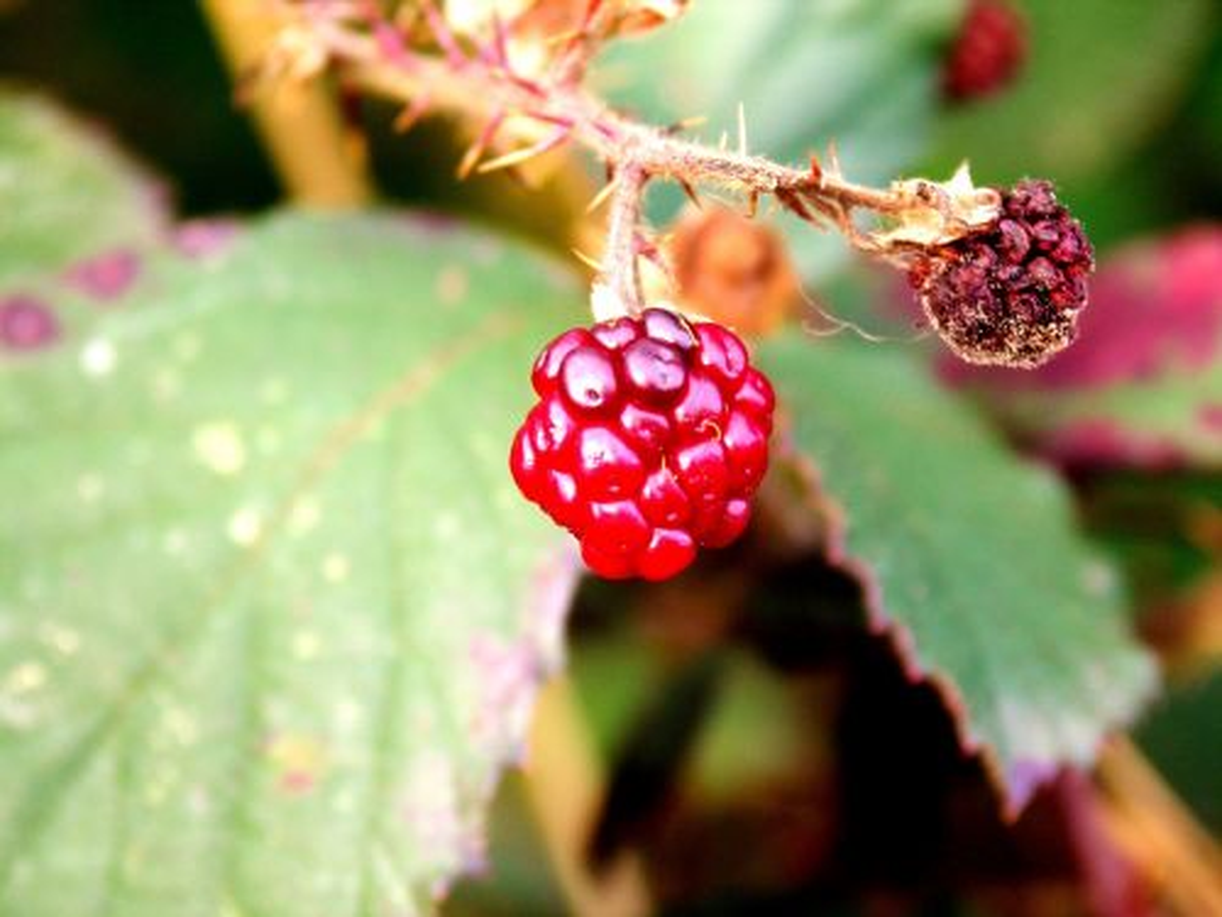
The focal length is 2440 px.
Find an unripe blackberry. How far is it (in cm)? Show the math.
Location: (646, 441)
Opposite edges: (607, 575), (680, 319)
Size in pixels = sqrt((680 - 607)^2 + (575 - 319)^2) = 266 px
Actual size: about 1.3 cm
Depth = focal length * actual size / size in pixels = 2440 * 1.3 / 266 = 11.9 cm
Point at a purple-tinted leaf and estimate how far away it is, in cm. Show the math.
Location: (966, 561)
Opposite edges: (800, 336), (1093, 756)
Size in pixels = sqrt((1093 - 800)^2 + (756 - 336)^2) = 512 px
Actual size: about 3.4 cm
Depth = focal length * actual size / size in pixels = 2440 * 3.4 / 512 = 16.2 cm
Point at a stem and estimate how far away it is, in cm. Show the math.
Location: (590, 128)
Opposite edges: (321, 45), (907, 206)
Size in pixels = sqrt((907 - 321)^2 + (206 - 45)^2) = 608 px
Actual size: about 3.3 cm
Depth = focal length * actual size / size in pixels = 2440 * 3.3 / 608 = 13.2 cm
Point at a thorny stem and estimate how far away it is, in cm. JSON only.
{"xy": [621, 248], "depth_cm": 12.3}
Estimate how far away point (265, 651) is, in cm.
15.5
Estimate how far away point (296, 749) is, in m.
0.153
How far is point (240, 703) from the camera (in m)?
0.154
